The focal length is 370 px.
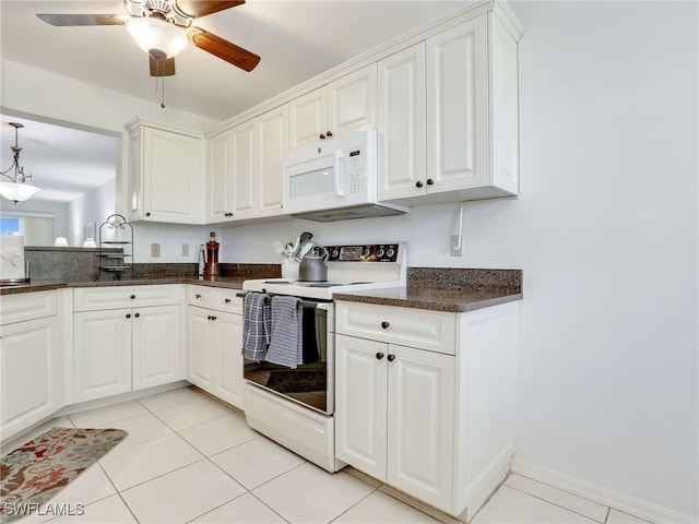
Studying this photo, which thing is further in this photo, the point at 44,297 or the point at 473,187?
the point at 44,297

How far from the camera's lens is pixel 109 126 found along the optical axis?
2916 mm

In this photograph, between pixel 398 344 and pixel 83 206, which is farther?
pixel 83 206

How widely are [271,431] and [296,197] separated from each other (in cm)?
138

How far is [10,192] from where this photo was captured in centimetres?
427

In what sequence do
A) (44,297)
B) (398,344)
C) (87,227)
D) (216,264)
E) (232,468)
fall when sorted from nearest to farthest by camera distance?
(398,344) < (232,468) < (44,297) < (216,264) < (87,227)

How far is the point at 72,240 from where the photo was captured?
770cm

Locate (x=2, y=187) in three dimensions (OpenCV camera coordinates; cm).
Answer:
(-391, -84, 418)

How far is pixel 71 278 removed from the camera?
109 inches

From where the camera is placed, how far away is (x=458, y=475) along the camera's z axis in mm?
1336

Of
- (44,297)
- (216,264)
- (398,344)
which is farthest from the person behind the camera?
(216,264)

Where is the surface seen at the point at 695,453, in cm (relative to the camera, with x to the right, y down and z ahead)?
(131, 73, 141)

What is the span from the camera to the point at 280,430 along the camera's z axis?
1978 mm

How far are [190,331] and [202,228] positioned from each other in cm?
112

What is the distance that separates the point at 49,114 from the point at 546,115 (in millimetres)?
3203

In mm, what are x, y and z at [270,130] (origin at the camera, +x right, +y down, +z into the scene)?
(-554, -922, 2600)

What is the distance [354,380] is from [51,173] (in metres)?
6.35

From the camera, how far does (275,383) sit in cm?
197

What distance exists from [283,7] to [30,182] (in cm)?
624

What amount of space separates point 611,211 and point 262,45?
6.79ft

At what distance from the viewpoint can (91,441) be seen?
80.7 inches

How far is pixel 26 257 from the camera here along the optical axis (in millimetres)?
2604
